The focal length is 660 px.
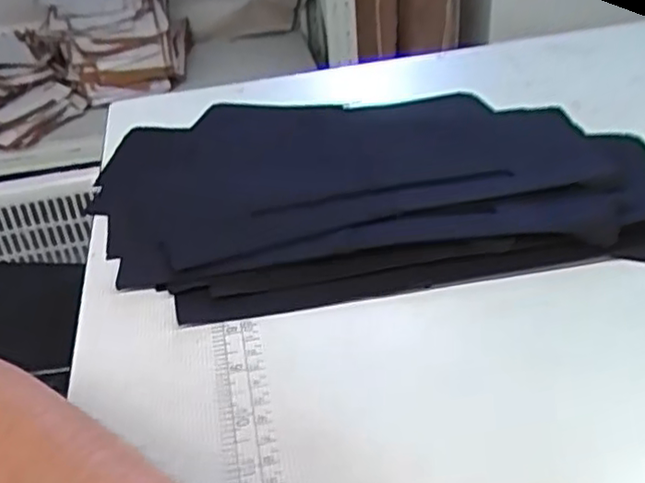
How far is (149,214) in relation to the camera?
0.382 metres

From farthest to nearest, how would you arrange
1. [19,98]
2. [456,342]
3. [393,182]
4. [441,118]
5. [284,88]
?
[19,98] → [284,88] → [441,118] → [393,182] → [456,342]

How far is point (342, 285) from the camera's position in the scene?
33.1 centimetres

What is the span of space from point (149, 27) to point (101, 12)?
13.5cm

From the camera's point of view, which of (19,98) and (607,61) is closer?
(607,61)

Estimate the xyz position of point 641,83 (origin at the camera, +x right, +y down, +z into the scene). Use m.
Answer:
(0.241, -0.120, 0.497)

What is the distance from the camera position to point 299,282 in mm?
333

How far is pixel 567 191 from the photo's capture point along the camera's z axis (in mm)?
366

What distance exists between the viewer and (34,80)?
179.6cm

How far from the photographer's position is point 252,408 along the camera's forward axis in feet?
0.904

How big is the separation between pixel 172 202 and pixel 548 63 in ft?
1.096

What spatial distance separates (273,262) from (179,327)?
59 millimetres

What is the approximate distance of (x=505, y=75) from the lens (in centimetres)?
55.5

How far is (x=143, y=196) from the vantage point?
0.409 metres

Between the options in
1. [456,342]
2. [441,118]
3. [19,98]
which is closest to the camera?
[456,342]

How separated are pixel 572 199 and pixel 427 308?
10.8 cm

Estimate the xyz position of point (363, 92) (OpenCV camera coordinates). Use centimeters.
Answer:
(3.9, -14.2, 62.7)

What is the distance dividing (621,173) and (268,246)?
0.215 meters

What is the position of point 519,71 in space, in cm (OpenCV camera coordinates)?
(16.1, -13.9, 53.7)

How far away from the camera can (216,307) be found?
323mm

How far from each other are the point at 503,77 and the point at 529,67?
24 mm

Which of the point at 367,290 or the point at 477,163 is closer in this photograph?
the point at 367,290

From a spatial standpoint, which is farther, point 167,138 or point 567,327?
point 167,138
